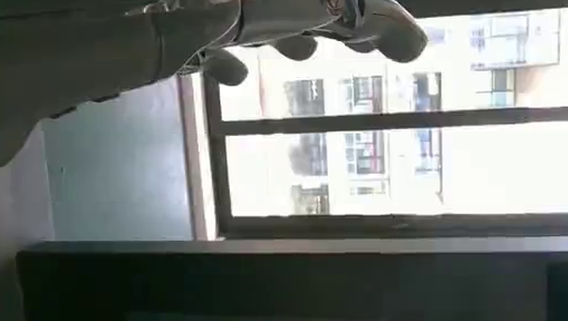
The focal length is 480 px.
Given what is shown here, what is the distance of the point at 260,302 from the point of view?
327 mm

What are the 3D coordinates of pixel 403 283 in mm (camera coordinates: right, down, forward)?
(75, 78, 296)

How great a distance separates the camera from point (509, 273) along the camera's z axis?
0.908 ft

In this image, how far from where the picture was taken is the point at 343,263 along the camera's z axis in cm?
30.8

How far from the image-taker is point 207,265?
339 millimetres

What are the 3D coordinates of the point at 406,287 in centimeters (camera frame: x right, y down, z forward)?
(7.7, 8.0, 29.6)

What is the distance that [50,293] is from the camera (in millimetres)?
379

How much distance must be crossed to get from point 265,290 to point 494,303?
0.483ft

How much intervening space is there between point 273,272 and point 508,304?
14.9 centimetres

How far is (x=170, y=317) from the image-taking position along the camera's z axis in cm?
34.9

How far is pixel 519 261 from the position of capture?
275 mm

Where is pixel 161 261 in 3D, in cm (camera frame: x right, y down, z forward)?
(-8.8, 7.3, 35.1)

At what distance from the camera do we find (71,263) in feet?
1.225

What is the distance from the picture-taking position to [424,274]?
29.2cm
